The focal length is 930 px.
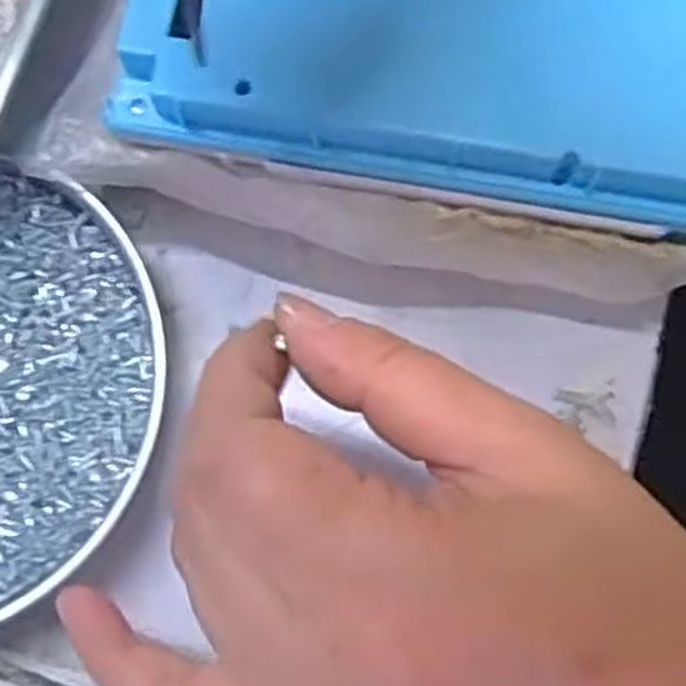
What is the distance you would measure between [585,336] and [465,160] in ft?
0.24

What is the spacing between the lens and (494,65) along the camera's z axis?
235 mm

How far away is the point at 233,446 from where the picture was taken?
0.543ft

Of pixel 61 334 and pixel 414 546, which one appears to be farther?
pixel 61 334

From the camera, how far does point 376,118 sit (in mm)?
230

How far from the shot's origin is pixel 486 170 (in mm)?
233

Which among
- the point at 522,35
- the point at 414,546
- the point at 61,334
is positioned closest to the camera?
the point at 414,546

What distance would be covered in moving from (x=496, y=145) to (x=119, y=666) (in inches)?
5.85

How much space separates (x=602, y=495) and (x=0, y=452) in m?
0.16

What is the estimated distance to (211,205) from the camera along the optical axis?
24.8 cm

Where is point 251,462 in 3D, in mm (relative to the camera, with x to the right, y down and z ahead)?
(-16, 21, 163)

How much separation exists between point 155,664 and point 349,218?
0.12 meters

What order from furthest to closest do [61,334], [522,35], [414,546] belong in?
[61,334] → [522,35] → [414,546]

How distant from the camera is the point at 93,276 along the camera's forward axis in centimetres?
26.4

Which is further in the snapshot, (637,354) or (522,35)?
(637,354)

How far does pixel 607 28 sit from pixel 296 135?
0.275 feet

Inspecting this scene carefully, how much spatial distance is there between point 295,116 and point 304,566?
4.74 inches

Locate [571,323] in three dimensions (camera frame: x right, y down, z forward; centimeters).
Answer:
(6.6, -0.6, 27.8)

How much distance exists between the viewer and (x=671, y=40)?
0.788 ft

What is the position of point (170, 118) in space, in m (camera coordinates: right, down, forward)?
(-0.045, -0.059, 0.237)

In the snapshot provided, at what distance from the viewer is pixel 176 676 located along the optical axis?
0.650 ft

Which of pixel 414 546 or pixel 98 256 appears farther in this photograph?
pixel 98 256

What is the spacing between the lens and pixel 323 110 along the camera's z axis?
230 mm
